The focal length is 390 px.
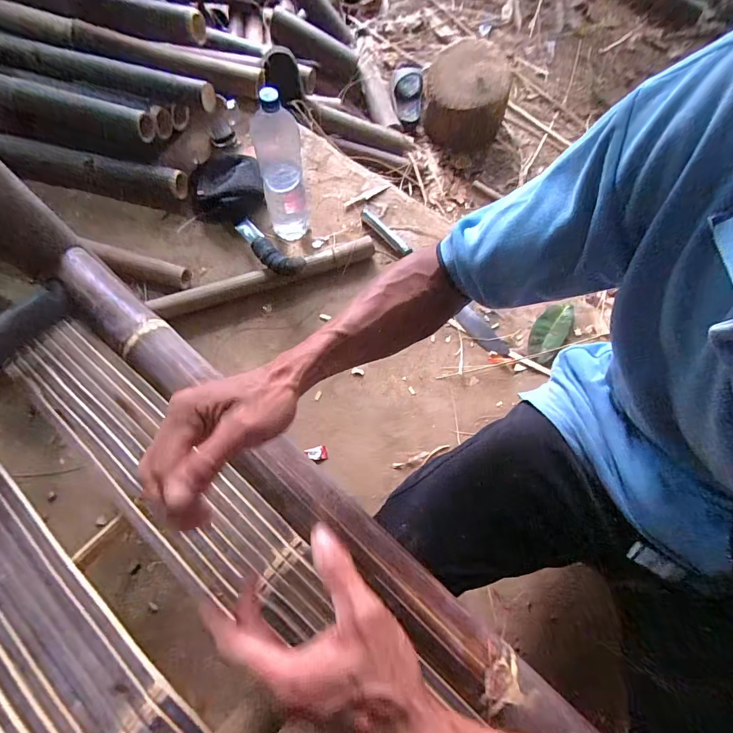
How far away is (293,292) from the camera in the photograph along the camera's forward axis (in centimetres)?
84.7

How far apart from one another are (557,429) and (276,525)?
361mm

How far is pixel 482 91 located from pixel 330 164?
60.5 centimetres

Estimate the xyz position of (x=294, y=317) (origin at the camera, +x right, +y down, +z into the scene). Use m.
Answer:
(-0.155, -0.105, 0.839)

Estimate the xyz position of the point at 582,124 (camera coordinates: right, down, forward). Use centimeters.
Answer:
(75.9, -85.0, 138.4)

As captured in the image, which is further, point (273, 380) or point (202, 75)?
point (202, 75)

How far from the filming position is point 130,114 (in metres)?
0.846

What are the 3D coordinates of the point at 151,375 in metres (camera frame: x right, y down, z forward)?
(-0.240, 0.010, 0.436)

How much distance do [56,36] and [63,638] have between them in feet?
3.901

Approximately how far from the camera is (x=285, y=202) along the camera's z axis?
80.4 cm

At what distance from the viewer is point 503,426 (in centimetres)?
52.8

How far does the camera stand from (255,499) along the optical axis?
39.7cm

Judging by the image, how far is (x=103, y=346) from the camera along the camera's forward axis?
44.9 cm

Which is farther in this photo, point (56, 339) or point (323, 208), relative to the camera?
point (323, 208)

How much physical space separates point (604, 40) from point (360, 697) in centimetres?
219.9

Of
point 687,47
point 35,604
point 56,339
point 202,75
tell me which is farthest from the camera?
point 687,47

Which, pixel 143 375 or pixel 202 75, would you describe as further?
pixel 202 75

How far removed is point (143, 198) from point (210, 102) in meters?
0.264

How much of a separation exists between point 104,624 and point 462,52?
1.559 m

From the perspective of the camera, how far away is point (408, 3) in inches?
62.21

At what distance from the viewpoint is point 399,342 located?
0.407 m

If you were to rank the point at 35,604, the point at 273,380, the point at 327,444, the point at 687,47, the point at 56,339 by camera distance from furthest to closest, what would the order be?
the point at 687,47
the point at 327,444
the point at 56,339
the point at 35,604
the point at 273,380

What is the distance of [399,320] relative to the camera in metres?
0.391
